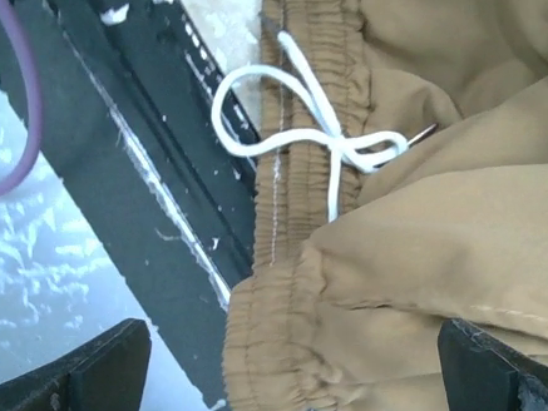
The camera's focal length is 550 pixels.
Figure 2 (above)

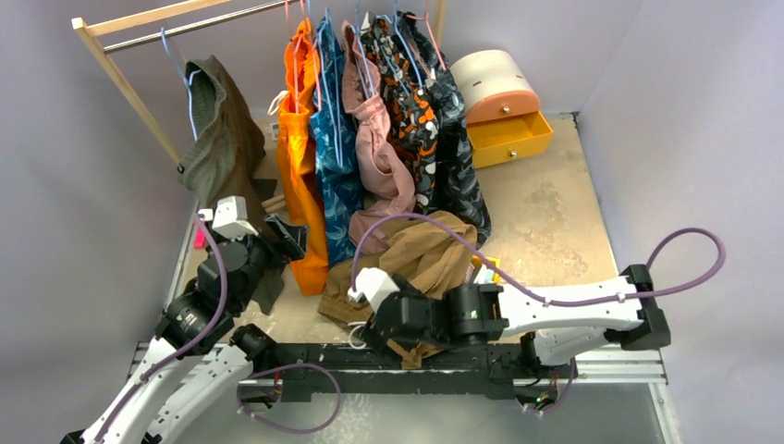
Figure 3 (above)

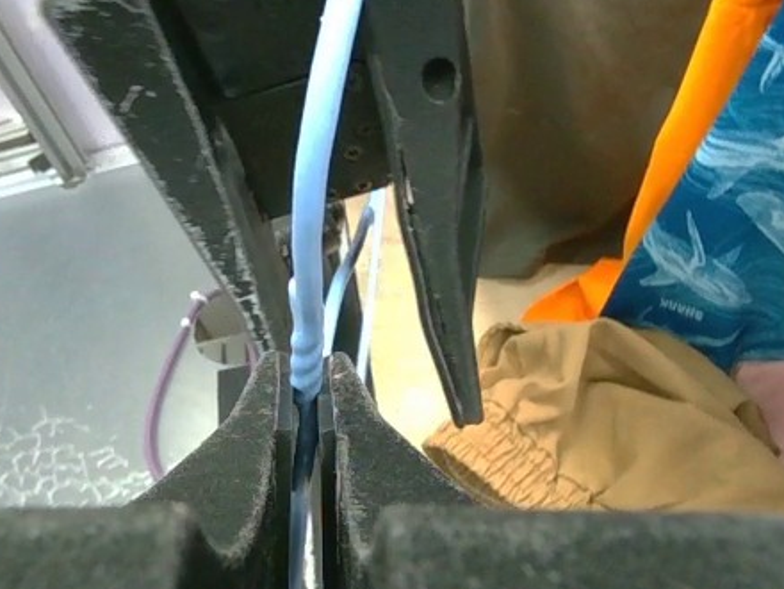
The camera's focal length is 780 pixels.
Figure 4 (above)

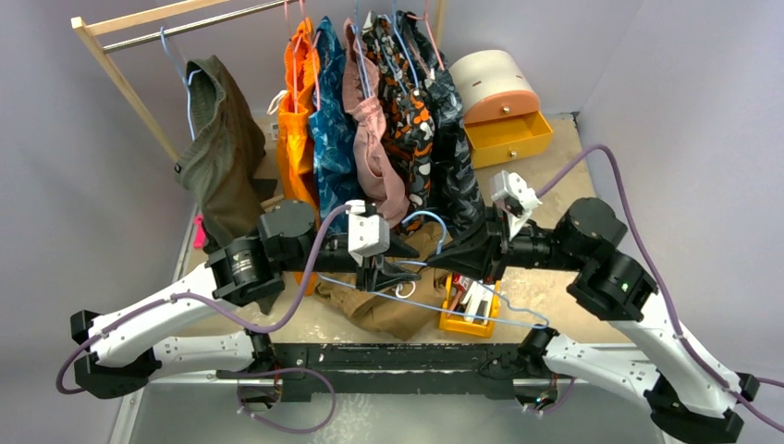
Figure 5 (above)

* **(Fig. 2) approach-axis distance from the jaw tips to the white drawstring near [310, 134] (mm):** 137
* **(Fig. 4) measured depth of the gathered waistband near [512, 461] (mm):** 440
